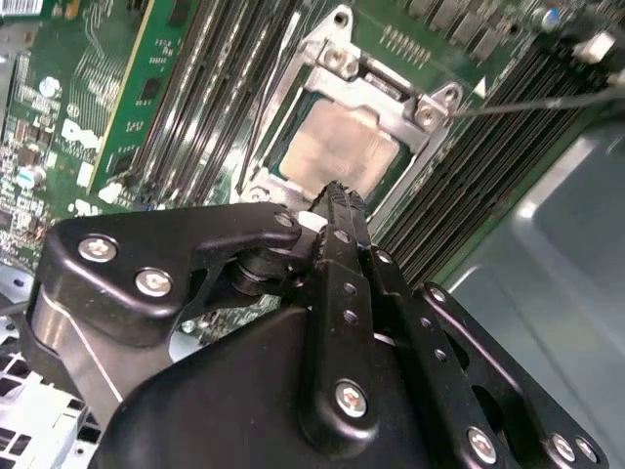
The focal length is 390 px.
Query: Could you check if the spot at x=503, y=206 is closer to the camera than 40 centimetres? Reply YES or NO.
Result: YES
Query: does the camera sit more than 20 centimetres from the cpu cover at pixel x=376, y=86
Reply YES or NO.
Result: NO
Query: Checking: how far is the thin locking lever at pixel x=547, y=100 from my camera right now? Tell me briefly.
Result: About 16.5 centimetres.
